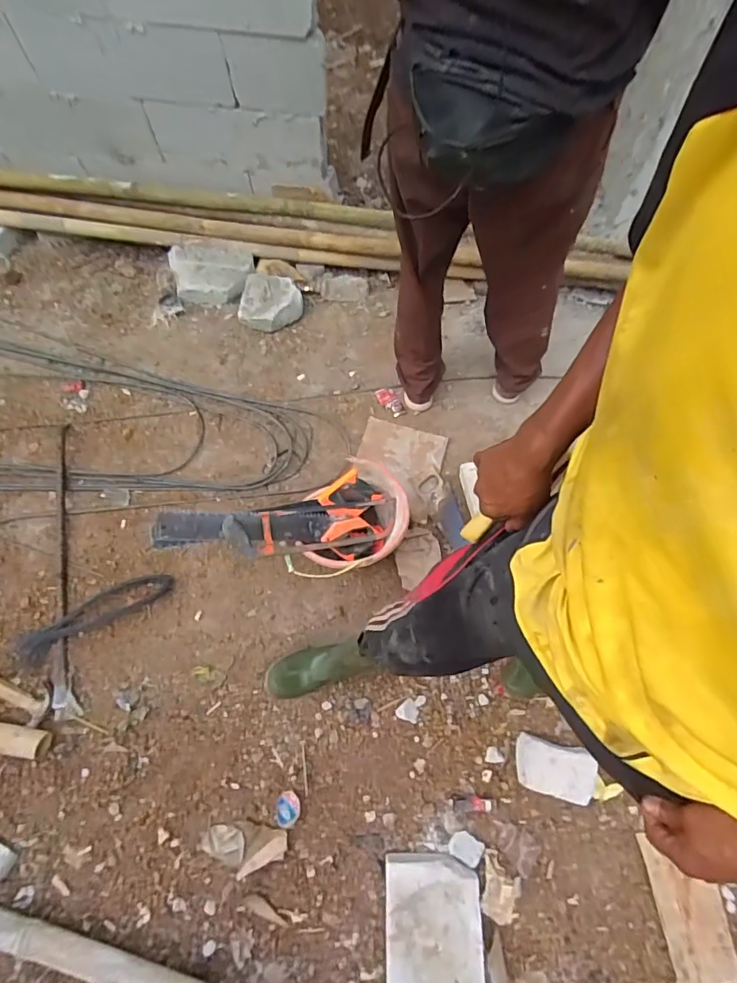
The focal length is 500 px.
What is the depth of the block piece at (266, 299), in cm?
172.6
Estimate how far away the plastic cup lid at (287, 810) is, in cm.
119.8
